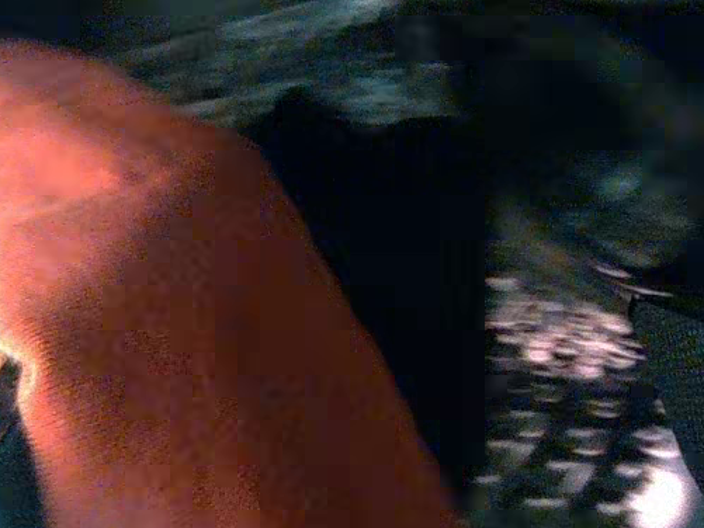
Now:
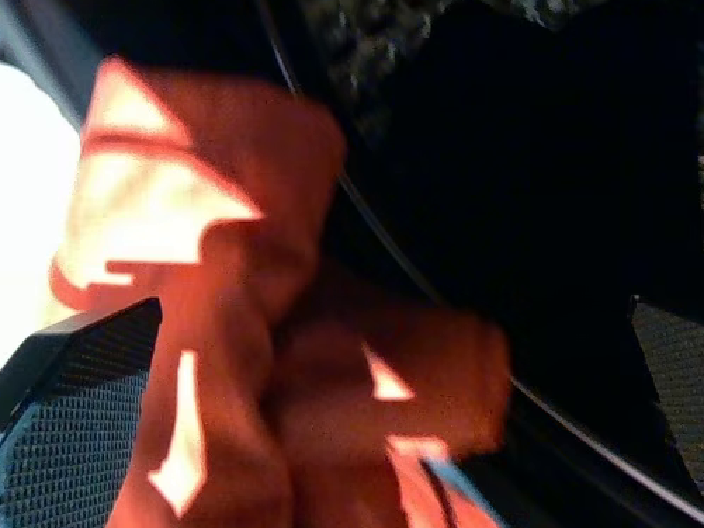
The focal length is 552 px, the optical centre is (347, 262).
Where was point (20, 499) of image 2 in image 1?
on the gripper
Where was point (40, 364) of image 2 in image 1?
on the gripper
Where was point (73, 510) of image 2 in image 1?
on the gripper
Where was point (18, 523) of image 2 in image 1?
on the gripper
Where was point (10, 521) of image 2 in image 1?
on the gripper
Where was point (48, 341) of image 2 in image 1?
on the gripper
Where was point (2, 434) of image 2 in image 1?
on the gripper
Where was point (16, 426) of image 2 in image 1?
on the gripper
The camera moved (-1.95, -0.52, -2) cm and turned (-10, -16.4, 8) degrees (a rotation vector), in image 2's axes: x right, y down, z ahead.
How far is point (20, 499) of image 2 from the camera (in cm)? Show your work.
In image 1: it moves with the camera, so can't triangulate
Estimated depth ≈ 6.2 cm
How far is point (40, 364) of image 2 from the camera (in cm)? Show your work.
In image 1: it moves with the camera, so can't triangulate
Estimated depth ≈ 7.1 cm
